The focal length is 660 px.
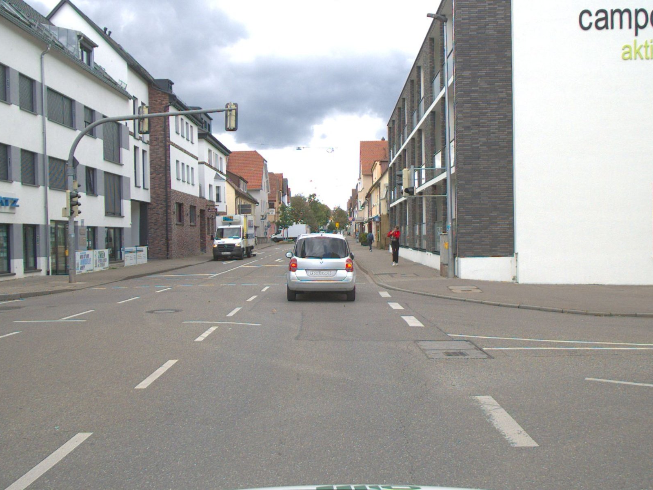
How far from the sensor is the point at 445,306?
49.0 ft

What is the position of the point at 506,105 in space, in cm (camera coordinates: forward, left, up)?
(2088, -574, 422)

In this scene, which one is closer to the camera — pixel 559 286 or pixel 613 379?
pixel 613 379

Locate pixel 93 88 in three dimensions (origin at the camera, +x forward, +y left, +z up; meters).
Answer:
(32.71, 11.53, 7.37)

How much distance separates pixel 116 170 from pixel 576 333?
3027cm

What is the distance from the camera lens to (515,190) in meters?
20.9

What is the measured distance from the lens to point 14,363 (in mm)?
8236

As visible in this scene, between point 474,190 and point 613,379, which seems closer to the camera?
point 613,379

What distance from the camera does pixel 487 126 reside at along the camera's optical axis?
20.9 meters

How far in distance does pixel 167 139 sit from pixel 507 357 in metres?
37.4

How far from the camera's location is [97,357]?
333 inches

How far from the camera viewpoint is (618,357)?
8176 mm

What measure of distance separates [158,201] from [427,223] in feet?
67.9

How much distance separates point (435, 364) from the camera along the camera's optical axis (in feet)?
25.4

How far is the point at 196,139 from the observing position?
2026 inches

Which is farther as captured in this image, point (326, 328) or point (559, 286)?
point (559, 286)

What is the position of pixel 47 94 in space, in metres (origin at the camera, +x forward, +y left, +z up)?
(27.59, 11.66, 5.97)

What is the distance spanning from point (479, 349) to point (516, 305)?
7122 mm

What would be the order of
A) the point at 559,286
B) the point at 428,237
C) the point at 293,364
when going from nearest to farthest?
1. the point at 293,364
2. the point at 559,286
3. the point at 428,237

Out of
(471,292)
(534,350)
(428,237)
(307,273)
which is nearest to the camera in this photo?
(534,350)

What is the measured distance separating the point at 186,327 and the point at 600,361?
21.2 feet

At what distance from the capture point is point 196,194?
167 feet

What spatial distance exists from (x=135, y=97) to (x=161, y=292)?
24.4 metres
